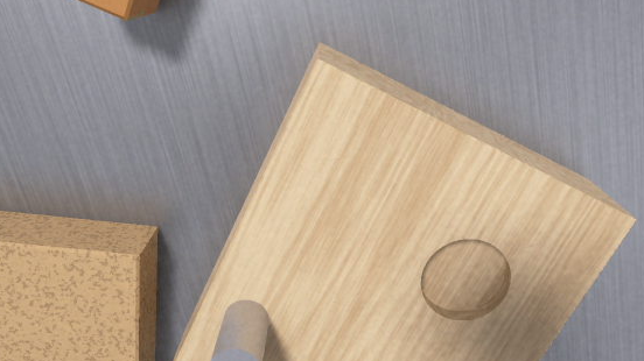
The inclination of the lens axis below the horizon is 72 degrees.
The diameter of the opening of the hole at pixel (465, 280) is 2.4 centimetres.
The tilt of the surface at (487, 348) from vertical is 90 degrees.
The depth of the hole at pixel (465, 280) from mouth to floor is 0.6 centimetres.
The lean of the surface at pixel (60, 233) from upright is 0 degrees.
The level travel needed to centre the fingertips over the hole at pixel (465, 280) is 3.7 centimetres.
